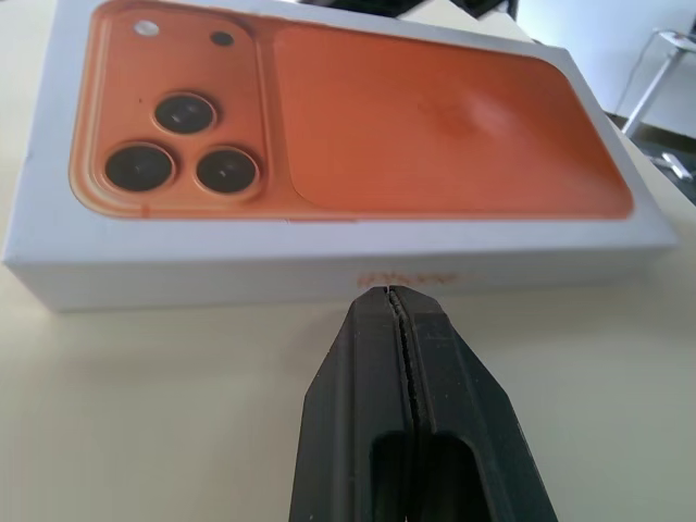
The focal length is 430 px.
What's the camera's distance to the point at (501, 249)?

11.1 cm

Depth-wise, the point at (57, 218) or the point at (424, 270): which comes first?

the point at (57, 218)

How far away does the point at (440, 250) sit from the point where this was shot?

10.6 cm

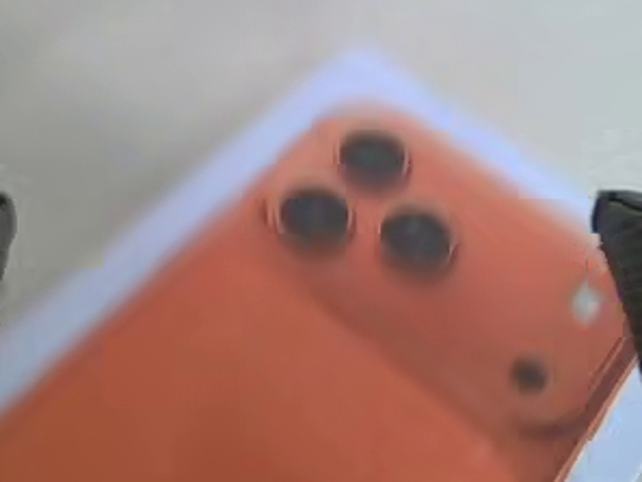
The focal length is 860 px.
What's the camera's distance to the point at (314, 204)?

21.1 cm

How far away does the point at (316, 182) sit from the point where this was shot?

21.5 cm

